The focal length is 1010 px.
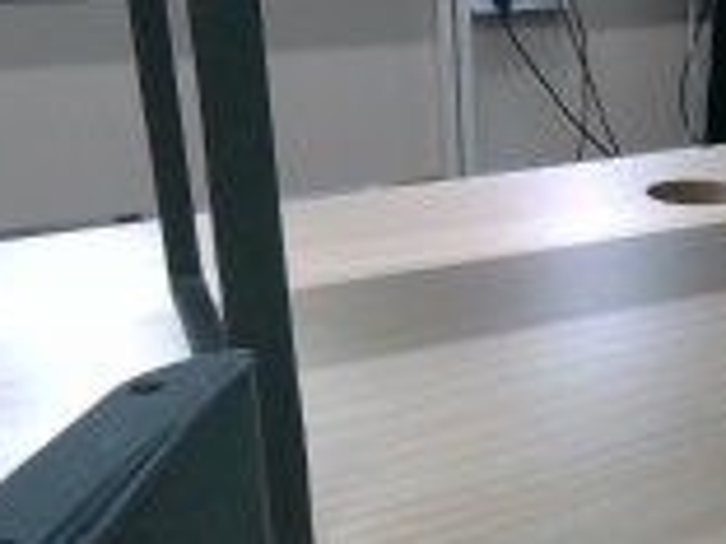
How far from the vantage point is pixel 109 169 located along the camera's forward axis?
1.427 meters

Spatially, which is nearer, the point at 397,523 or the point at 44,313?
the point at 397,523

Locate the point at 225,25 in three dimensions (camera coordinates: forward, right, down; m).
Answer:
(0.145, -0.017, -0.033)

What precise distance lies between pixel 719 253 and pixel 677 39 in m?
1.383

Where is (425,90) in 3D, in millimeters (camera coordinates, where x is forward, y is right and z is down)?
(1493, 96, -261)

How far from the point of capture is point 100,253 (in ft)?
1.122

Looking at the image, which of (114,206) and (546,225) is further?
(114,206)

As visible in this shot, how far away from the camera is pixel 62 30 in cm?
136.9

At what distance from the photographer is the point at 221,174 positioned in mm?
151

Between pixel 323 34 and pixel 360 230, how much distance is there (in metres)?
1.130

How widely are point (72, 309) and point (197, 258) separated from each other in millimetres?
42

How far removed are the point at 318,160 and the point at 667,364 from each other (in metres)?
1.275

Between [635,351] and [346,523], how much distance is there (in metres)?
0.094

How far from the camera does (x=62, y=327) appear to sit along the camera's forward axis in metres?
0.282

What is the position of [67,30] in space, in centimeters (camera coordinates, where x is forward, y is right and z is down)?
(137.0, -34.9, -29.5)

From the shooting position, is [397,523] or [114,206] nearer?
[397,523]

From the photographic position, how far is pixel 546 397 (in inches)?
8.67

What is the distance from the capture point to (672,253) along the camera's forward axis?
309 millimetres

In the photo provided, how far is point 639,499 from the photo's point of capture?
177mm

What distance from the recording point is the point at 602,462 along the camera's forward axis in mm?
192

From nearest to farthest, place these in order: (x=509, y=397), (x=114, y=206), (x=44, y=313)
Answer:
(x=509, y=397), (x=44, y=313), (x=114, y=206)

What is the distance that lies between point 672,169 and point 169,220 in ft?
0.677

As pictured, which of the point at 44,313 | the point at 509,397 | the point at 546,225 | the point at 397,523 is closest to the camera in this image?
the point at 397,523
